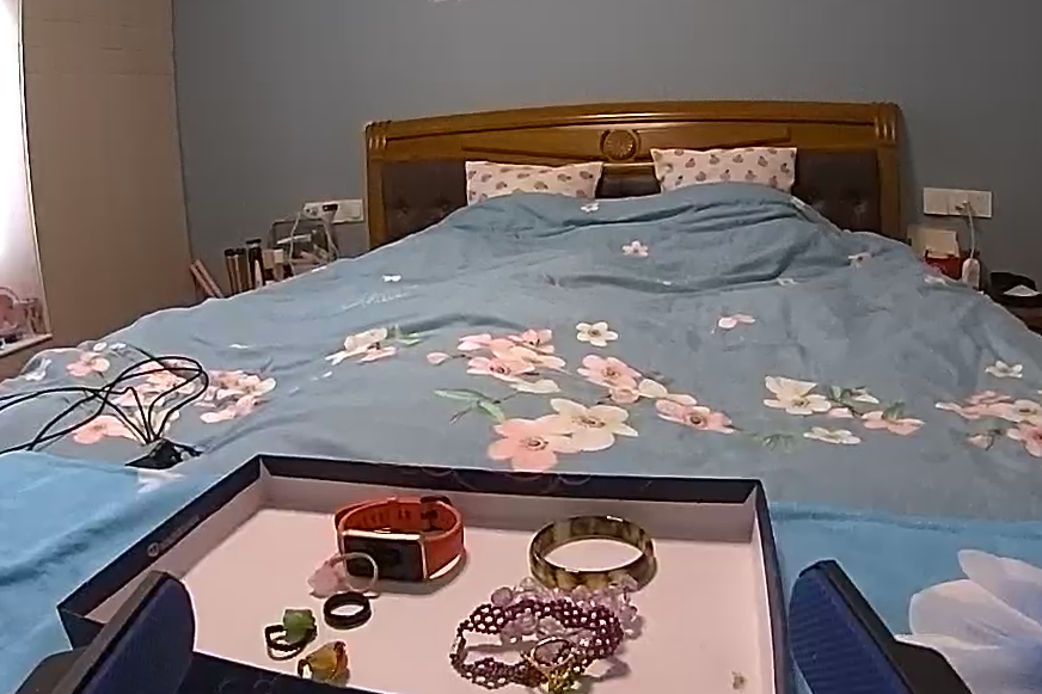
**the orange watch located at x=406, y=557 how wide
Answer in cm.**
~6.2 centimeters

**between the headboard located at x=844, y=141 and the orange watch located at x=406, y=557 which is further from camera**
the headboard

